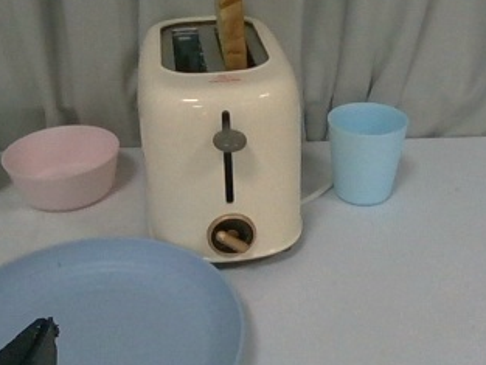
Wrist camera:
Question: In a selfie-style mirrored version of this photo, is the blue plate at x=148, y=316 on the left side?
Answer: No.

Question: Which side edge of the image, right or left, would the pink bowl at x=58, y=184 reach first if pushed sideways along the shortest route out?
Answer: Left.

